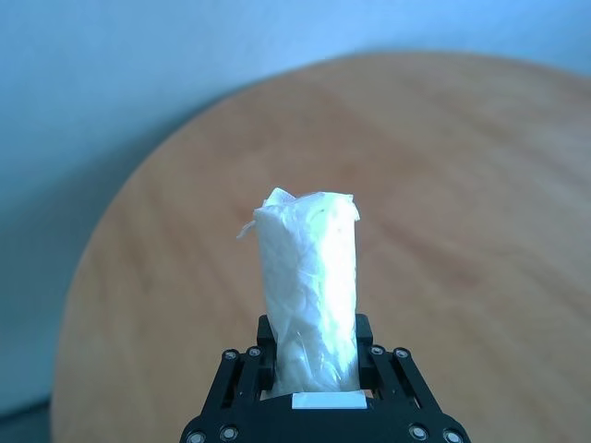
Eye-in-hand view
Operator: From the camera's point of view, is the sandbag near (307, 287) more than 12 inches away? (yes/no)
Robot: no
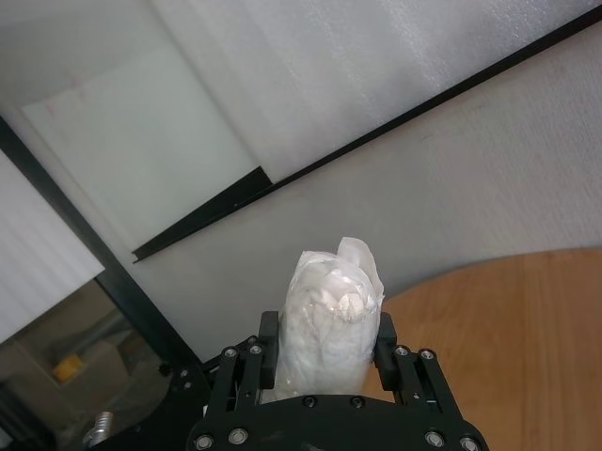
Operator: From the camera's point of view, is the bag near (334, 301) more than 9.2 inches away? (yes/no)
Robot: no
